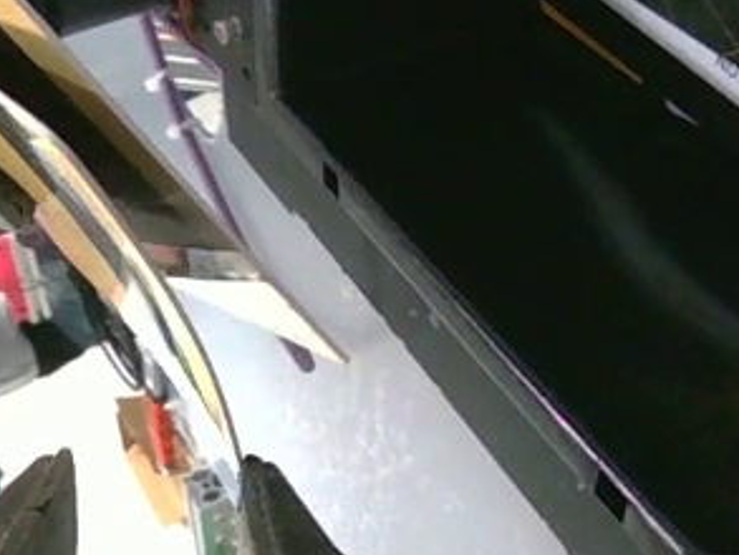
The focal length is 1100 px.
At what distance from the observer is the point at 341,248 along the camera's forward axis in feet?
1.443

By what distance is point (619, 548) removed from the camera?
33.0 cm

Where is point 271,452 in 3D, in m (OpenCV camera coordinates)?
(-0.062, 0.107, 0.663)

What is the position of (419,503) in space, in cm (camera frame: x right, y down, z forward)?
(2.0, 9.5, 46.6)

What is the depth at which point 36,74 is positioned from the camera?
108 mm

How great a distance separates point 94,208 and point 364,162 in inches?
4.39

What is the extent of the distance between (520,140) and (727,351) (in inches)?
2.66

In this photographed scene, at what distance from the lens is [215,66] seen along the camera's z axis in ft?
1.611

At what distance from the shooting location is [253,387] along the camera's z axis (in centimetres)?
63.8

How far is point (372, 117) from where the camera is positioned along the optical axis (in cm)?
23.8

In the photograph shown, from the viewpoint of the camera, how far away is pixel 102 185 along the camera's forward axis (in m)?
0.122

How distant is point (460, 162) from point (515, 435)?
0.155 metres

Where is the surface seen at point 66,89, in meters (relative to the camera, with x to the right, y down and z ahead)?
(-0.031, -0.019, 0.108)

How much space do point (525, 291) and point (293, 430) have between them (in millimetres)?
410

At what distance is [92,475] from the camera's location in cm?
296.6

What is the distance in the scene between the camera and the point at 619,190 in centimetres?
23.0

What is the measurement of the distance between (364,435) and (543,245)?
11.67 inches
